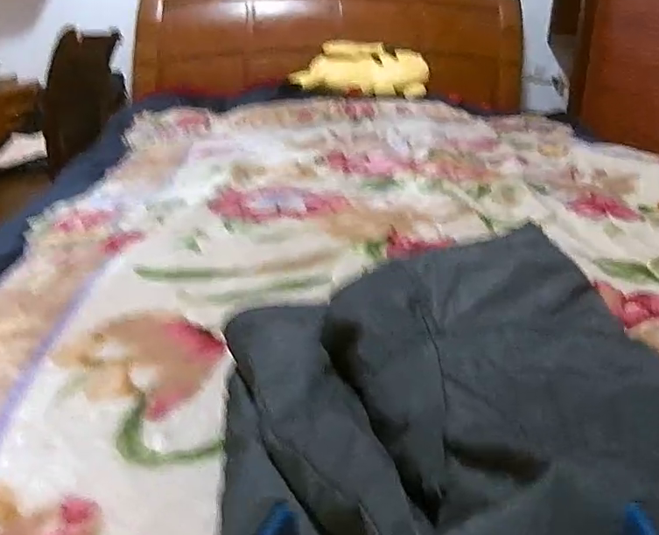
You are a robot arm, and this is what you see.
Which one is more in the foreground, point (x=128, y=421) or point (x=8, y=211)?
Point (x=128, y=421)
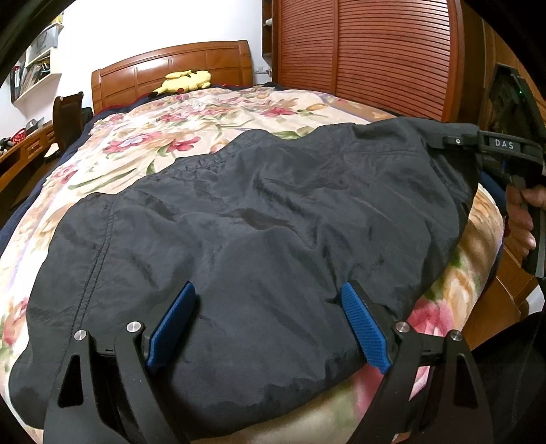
Which one is more in the foreground, point (x=203, y=188) or point (x=288, y=351)?
Point (x=288, y=351)
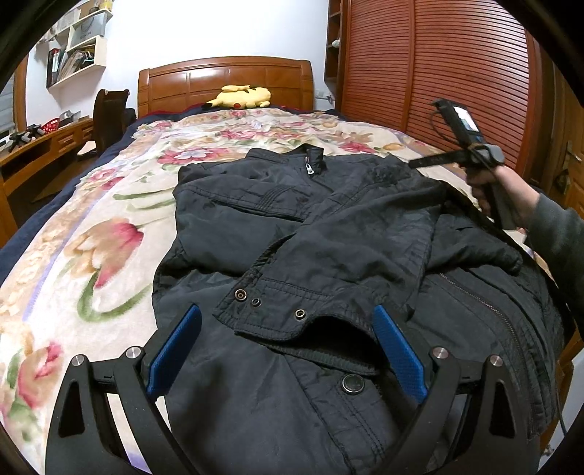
Which one is more in the foreground, point (x=262, y=377) or point (x=131, y=339)?
Point (x=262, y=377)
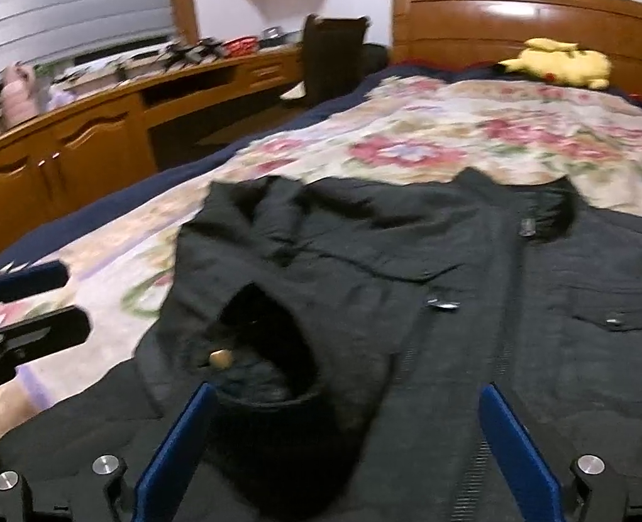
Which one is more in the foreground, point (x=483, y=485) or point (x=442, y=382)?
Point (x=483, y=485)
